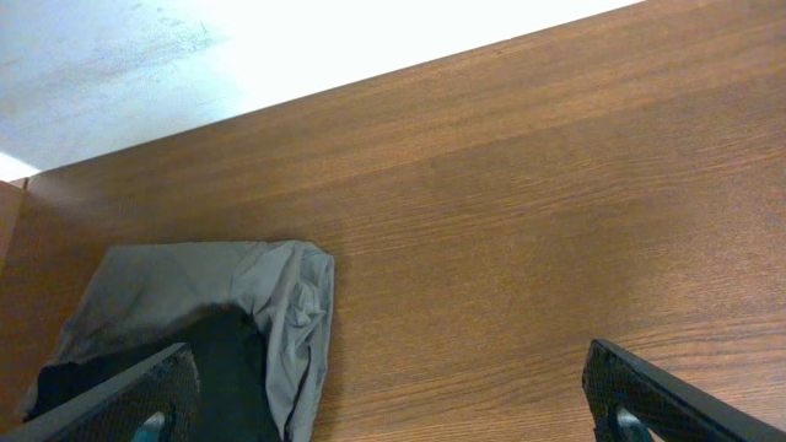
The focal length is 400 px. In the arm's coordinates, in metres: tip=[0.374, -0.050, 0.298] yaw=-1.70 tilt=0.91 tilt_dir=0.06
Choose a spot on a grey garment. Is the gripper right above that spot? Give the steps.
Grey garment: pixel (156, 283)
Spot straight below the gripper: (468, 393)
Error right in the image: about -0.327 m
Error up in the image: about 0.109 m
Image right, in the arm's axes = (cos(yaw), sin(yaw)) = (cos(-1.70), sin(-1.70)) = (-0.129, -0.992)
Image up, in the arm's axes = (-sin(yaw), cos(yaw)) = (0.992, -0.129)
Move = error right * image right + error up * image up = -0.327 * (-0.129, -0.992) + 0.109 * (0.992, -0.129) = (0.150, 0.310) m
New position = tip + move = (0.374, -0.050) + (0.150, 0.310) = (0.524, 0.260) m
Distance to move = sqrt(0.150^2 + 0.310^2) = 0.344 m
Lined up (within 0.02 m)? 0.344 >= 0.02, so no
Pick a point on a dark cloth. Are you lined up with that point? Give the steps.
Dark cloth: pixel (225, 339)
Spot straight below the gripper: (468, 393)
Error right in the image: about -0.215 m
Error up in the image: about 0.044 m
Image right, in the arm's axes = (cos(yaw), sin(yaw)) = (cos(-1.70), sin(-1.70)) = (-0.129, -0.992)
Image up, in the arm's axes = (-sin(yaw), cos(yaw)) = (0.992, -0.129)
Move = error right * image right + error up * image up = -0.215 * (-0.129, -0.992) + 0.044 * (0.992, -0.129) = (0.071, 0.208) m
New position = tip + move = (0.374, -0.050) + (0.071, 0.208) = (0.445, 0.158) m
Distance to move = sqrt(0.071^2 + 0.208^2) = 0.220 m
Lined up (within 0.02 m)? 0.220 >= 0.02, so no
